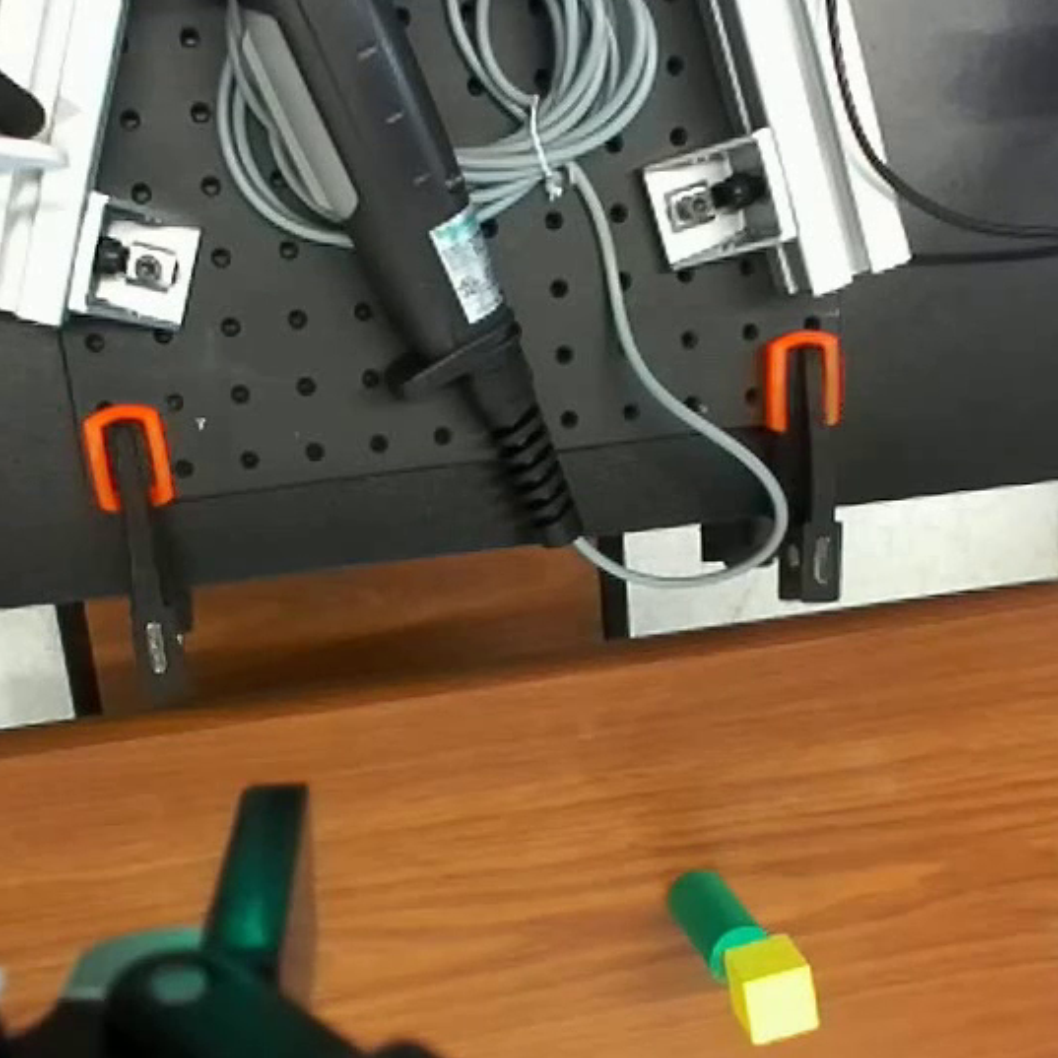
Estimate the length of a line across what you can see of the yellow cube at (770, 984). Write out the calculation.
True size ≈ 4.1 cm
Endpoints: (759, 941), (785, 1038)
Apparent size = √((785 − 759)² + (1038 − 941)²) = 100 px
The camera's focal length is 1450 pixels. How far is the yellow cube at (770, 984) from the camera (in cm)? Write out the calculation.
Depth = focal length × true size ÷ apparent size = 1450 × 4.1 ÷ 100 = 59.4 cm
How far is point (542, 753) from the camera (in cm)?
65.4
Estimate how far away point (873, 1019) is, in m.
0.724
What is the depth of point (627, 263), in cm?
58.9
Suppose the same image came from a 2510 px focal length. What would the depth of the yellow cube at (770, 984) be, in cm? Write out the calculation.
Depth = focal length × true size ÷ apparent size = 2510 × 4.1 ÷ 100 = 102.9 cm
